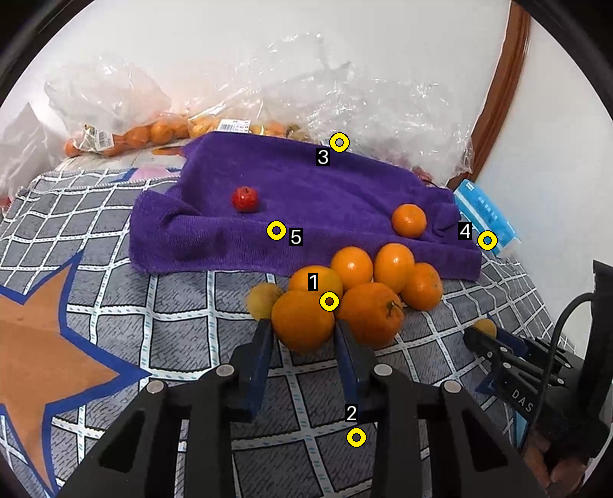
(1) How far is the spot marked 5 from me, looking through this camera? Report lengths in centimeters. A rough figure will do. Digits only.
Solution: 15
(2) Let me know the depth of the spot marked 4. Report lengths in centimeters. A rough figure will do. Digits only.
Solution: 33
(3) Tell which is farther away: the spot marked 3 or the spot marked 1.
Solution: spot marked 3
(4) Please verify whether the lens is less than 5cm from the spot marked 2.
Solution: nope
